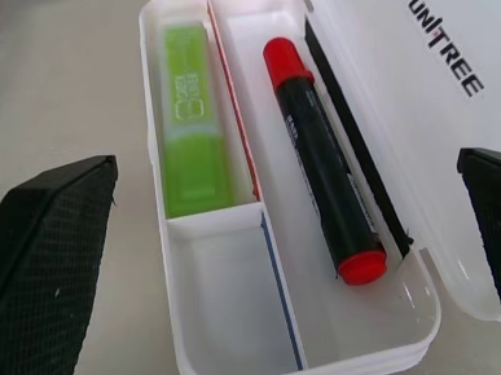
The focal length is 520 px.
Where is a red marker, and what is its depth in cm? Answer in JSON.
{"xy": [321, 159], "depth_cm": 20.3}
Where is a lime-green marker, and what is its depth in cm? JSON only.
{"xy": [188, 117], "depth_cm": 22.4}
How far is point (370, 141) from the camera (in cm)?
22.0
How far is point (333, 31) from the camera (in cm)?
25.5
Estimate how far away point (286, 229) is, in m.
0.205
